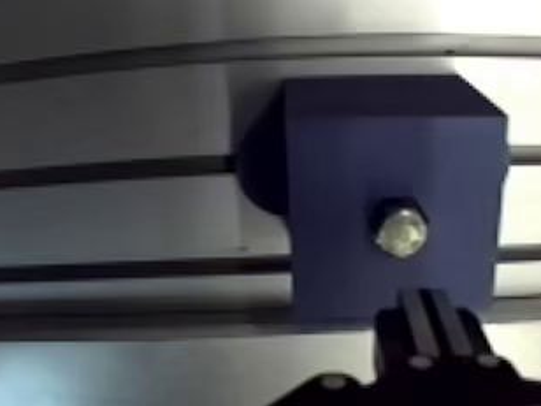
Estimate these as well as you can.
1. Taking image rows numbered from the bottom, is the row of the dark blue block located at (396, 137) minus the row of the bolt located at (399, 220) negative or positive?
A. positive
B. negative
A
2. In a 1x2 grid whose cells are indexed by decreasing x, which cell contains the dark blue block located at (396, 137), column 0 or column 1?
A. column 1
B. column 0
B
